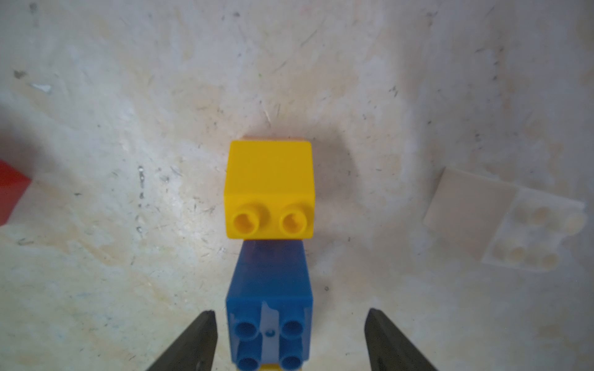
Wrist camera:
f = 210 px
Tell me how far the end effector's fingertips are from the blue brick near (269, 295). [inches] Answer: 1.1in
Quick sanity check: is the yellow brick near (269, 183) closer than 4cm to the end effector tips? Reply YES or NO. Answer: NO
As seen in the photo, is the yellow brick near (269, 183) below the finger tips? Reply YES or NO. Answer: NO
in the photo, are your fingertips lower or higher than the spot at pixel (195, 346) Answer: higher
